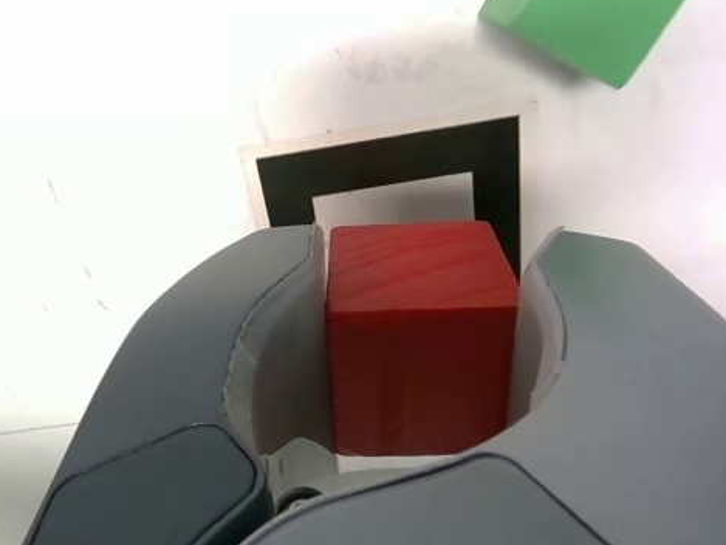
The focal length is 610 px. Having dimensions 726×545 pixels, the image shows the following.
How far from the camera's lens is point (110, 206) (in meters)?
0.227

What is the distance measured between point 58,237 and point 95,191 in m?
0.026

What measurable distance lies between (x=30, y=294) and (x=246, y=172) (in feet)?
0.349

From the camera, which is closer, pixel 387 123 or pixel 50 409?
pixel 387 123

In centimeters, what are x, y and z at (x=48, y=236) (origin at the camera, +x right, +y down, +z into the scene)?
(-12.4, -1.4, 23.0)

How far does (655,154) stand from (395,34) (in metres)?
0.109

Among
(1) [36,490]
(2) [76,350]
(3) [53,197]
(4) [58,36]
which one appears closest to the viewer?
(4) [58,36]

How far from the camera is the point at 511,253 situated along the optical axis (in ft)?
0.822

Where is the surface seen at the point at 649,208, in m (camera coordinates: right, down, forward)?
(0.113, -0.025, 0.246)

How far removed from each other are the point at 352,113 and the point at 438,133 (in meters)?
0.033

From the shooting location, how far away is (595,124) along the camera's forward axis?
22.9 cm

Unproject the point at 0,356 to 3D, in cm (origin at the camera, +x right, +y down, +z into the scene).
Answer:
(-15.9, 3.7, 25.3)

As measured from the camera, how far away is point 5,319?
245 mm

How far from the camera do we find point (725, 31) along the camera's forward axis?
0.715 ft

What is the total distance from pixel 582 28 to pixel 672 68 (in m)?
0.068

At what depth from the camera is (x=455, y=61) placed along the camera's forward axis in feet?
0.703

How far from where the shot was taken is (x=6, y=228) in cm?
22.7

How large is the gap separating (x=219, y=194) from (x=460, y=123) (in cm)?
9.4

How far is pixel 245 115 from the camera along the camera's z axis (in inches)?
8.51

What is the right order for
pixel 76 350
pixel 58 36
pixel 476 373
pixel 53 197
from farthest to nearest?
pixel 76 350, pixel 53 197, pixel 58 36, pixel 476 373

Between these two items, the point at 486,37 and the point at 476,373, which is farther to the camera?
the point at 486,37

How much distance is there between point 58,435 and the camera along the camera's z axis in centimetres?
27.5
